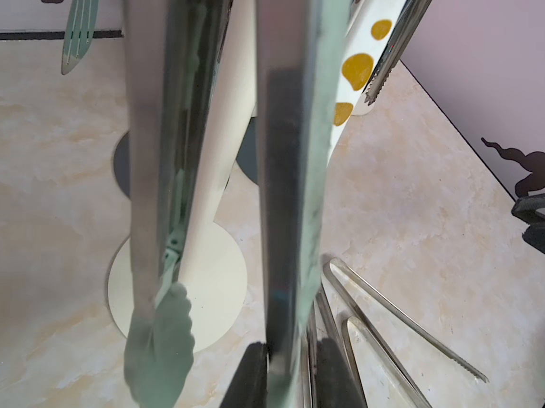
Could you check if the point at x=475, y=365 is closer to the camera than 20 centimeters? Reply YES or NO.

NO

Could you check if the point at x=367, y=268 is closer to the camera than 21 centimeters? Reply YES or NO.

NO

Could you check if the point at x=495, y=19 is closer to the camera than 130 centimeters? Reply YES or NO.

YES

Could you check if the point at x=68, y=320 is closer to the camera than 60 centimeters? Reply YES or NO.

YES

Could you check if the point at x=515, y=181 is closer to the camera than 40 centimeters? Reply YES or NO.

NO

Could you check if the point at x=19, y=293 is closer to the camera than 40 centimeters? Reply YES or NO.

YES

